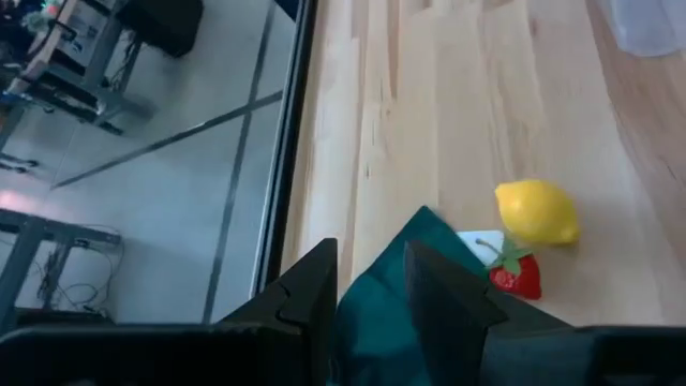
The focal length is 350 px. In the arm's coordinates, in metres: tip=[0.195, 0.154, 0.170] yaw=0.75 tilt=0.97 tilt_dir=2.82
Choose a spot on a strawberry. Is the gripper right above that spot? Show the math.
Strawberry: at (518, 276)
Going straight down, the gripper lands at: (513, 318)
Error right in the image ≈ 0.012 m
Error up in the image ≈ 0.024 m
Image right, in the arm's axes = (cos(yaw), sin(yaw)) = (cos(0.75), sin(0.75)) = (0.732, 0.682)
Image up, in the arm's axes = (-sin(yaw), cos(yaw)) = (-0.682, 0.732)
Move = error right × image right + error up × image up = 0.012 × (0.732, 0.682) + 0.024 × (-0.682, 0.732) = (-0.008, 0.026) m
Goal = tip + move = (0.195, 0.154) + (-0.008, 0.026) = (0.187, 0.180) m
Length of the move = √((-0.008)² + 0.026²) = 0.027 m
Lined up (within 0.02 m)? 0.027 ≥ 0.02, so no
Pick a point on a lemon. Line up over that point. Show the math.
Lemon: at (536, 210)
Going straight down, the gripper lands at: (513, 318)
Error right in the image ≈ 0.035 m
Error up in the image ≈ 0.063 m
Image right, in the arm's axes = (cos(yaw), sin(yaw)) = (cos(0.75), sin(0.75)) = (0.732, 0.682)
Image up, in the arm's axes = (-sin(yaw), cos(yaw)) = (-0.682, 0.732)
Move = error right × image right + error up × image up = 0.035 × (0.732, 0.682) + 0.063 × (-0.682, 0.732) = (-0.017, 0.070) m
Goal = tip + move = (0.195, 0.154) + (-0.017, 0.070) = (0.178, 0.224) m
Length of the move = √((-0.017)² + 0.070²) = 0.072 m
Lined up to begin with (within 0.02 m)? 0.072 ≥ 0.02, so no
